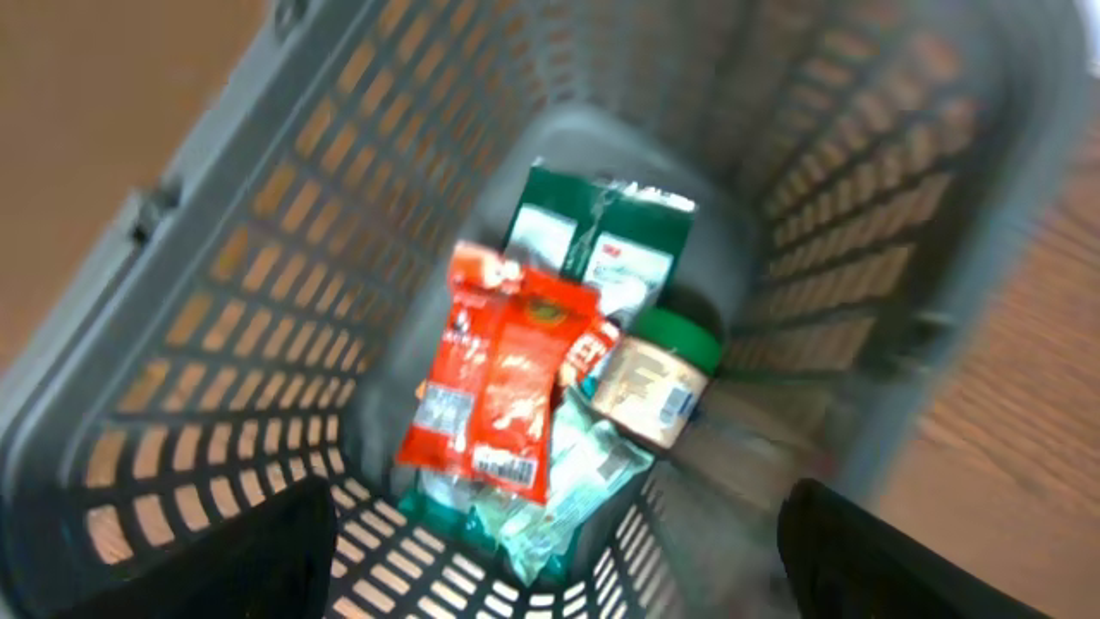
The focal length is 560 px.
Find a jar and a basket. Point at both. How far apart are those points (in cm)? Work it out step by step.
Jar: at (666, 358), depth: about 38.0 cm
Basket: at (856, 122), depth: about 28.8 cm
Offset in the image plane: about 15.3 cm
Depth offset = 38.0 - 28.8 = 9.2 cm
Distance = sqrt(offset in the image plane^2 + depth offset^2) = sqrt(15.3^2 + 9.2^2) = 17.9 cm
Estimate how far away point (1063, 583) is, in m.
0.43
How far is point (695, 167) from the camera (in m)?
0.45
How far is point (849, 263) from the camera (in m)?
0.28
